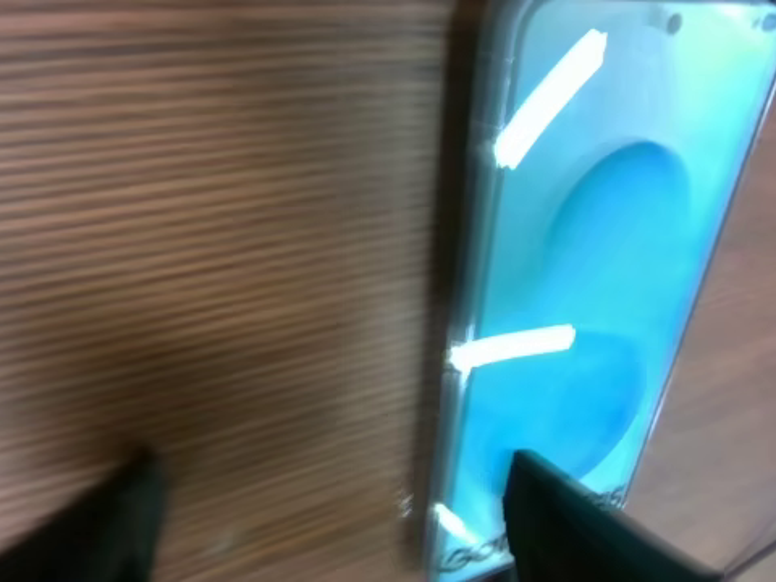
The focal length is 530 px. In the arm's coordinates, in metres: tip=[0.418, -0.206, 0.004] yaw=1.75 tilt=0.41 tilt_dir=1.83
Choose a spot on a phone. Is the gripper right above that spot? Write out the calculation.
Phone: at (624, 83)
Going straight down, the gripper lands at: (301, 424)
Gap right in the picture ≈ 0.056 m
Gap up in the picture ≈ 0.066 m
Picture right, in the arm's axes = (cos(yaw), sin(yaw)) = (cos(1.75), sin(1.75)) = (-0.178, 0.984)
Picture up, in the arm's axes = (-sin(yaw), cos(yaw)) = (-0.984, -0.178)
Move = gap right × picture right + gap up × picture up = 0.056 × (-0.178, 0.984) + 0.066 × (-0.984, -0.178) = (-0.075, 0.043) m
New position = tip + move = (0.418, -0.206) + (-0.075, 0.043) = (0.343, -0.163) m
Distance to move = √((-0.075)² + 0.043²) = 0.086 m
Lined up (within 0.02 m)? 0.086 ≥ 0.02, so no
